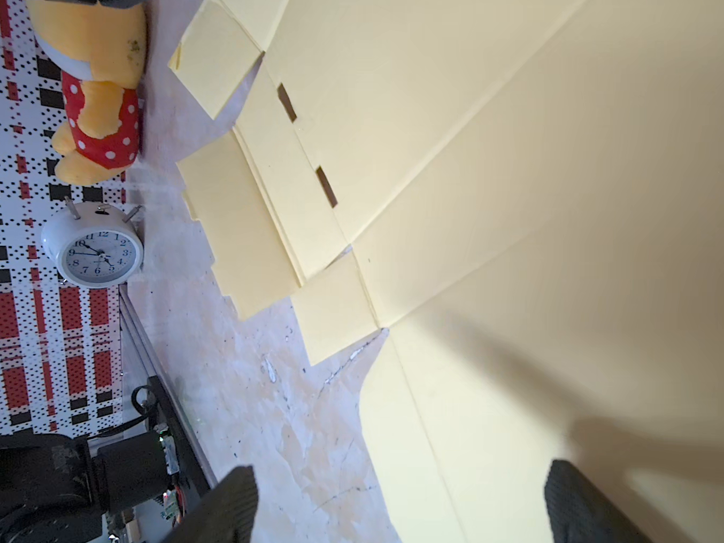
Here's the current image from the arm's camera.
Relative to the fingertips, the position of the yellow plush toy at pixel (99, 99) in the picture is higher.
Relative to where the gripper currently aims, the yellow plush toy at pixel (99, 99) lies 274mm to the left and 80mm up.
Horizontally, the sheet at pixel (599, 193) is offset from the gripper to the right.
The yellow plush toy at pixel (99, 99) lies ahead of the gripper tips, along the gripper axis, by 313mm.
